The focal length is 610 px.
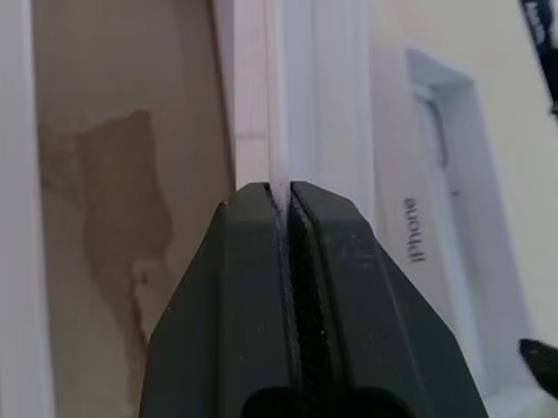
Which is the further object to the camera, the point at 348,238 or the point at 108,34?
the point at 108,34

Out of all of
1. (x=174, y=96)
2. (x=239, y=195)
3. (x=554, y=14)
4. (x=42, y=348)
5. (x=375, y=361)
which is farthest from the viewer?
(x=554, y=14)

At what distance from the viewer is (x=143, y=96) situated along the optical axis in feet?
0.614

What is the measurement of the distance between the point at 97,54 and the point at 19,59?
0.117 feet

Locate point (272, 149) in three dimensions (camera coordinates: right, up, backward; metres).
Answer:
(-0.001, 0.009, -0.095)

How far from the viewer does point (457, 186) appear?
37.9 cm

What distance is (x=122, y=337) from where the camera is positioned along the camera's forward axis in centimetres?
16.3

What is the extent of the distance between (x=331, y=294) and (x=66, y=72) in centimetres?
12.7

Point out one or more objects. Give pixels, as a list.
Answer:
- white box [22,286]

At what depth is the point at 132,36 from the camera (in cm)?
18.9

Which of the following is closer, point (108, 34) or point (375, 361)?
point (375, 361)

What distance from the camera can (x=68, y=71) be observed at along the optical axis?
166mm

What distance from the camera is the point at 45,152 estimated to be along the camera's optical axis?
0.156 m

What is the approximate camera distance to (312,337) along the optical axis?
7.1 centimetres

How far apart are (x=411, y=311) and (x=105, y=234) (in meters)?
0.112

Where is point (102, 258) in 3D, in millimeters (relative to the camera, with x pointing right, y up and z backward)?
(-48, -14, -162)

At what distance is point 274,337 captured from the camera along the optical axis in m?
0.064
